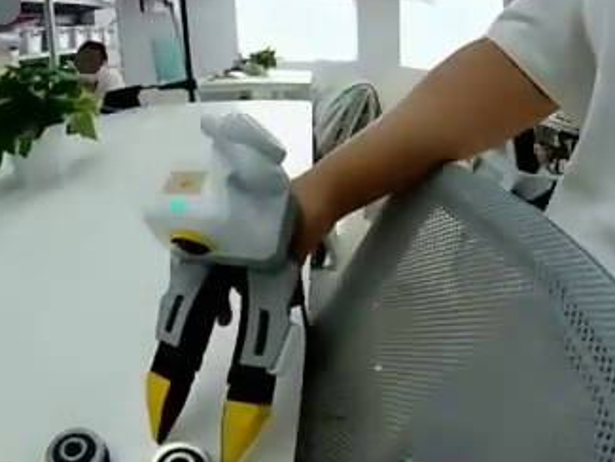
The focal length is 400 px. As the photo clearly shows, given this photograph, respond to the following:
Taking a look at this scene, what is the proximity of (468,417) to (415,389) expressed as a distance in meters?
0.049

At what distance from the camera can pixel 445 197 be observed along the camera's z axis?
28.4 cm

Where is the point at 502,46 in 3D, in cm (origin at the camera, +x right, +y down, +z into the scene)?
(16.6, -15.3, 27.7)

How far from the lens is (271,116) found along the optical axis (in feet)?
4.899

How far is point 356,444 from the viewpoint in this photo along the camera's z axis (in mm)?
242

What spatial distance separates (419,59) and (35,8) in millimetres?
4921

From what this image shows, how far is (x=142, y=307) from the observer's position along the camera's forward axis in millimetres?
377

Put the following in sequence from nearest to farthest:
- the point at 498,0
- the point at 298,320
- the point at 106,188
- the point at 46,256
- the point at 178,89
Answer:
the point at 298,320 → the point at 46,256 → the point at 106,188 → the point at 178,89 → the point at 498,0

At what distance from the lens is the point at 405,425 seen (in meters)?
0.219

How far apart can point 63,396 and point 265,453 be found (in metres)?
0.171

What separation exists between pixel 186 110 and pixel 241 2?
447.0cm

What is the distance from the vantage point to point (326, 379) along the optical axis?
1.036 feet

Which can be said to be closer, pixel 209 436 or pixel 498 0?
pixel 209 436

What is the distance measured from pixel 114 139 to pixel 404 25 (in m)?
5.356

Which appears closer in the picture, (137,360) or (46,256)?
(137,360)

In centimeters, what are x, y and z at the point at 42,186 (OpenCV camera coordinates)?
(-57.1, -11.7, 74.0)

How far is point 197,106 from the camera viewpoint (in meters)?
1.756

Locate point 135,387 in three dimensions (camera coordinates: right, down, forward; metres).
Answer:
(-0.135, 0.123, 0.279)

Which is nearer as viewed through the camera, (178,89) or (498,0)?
(178,89)

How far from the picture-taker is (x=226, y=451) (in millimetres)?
211

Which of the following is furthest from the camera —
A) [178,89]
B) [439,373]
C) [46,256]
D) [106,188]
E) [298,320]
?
[178,89]

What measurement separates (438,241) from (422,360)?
3.34 inches

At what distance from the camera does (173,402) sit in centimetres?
23.7
